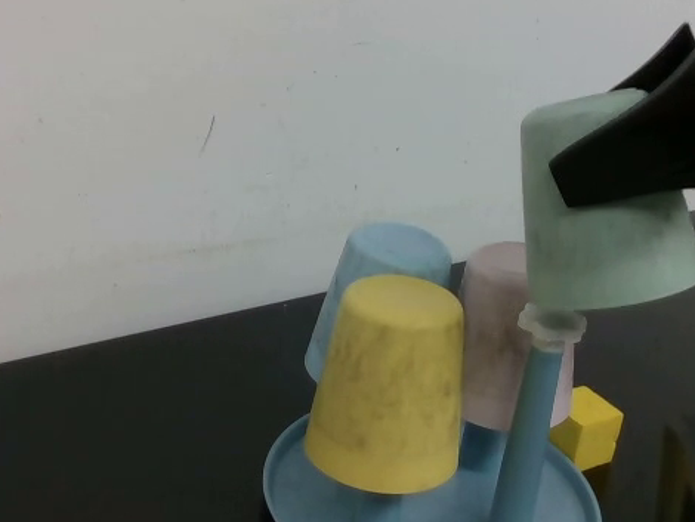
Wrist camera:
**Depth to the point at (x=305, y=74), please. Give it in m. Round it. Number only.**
0.64

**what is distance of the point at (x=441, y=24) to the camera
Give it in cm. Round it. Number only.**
70

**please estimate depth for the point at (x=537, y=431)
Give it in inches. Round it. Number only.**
16

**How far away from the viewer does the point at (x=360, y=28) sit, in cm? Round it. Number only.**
66

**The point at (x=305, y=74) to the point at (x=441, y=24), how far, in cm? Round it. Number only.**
13

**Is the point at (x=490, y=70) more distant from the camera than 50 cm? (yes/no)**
Yes

